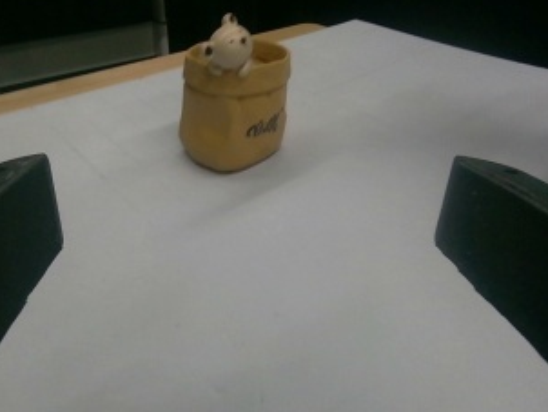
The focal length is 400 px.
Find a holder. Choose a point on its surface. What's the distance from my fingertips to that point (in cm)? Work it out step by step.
Where the fingertips would meet: at (246, 177), depth: about 10.8 cm
Holder: at (234, 113), depth: about 26.6 cm
Ahead = object depth - fingertip depth = 26.6 - 10.8 = 15.8 cm
Right of the fingertips: about -0.1 cm
Down from the fingertips: about -5.0 cm
Straight-line distance = sqrt(ahead^2 + right^2 + down^2) = sqrt(15.8^2 + (-0.1)^2 + (-5.0)^2) = 16.6 cm
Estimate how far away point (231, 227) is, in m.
0.248
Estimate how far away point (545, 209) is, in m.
0.066
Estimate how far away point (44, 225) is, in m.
0.084
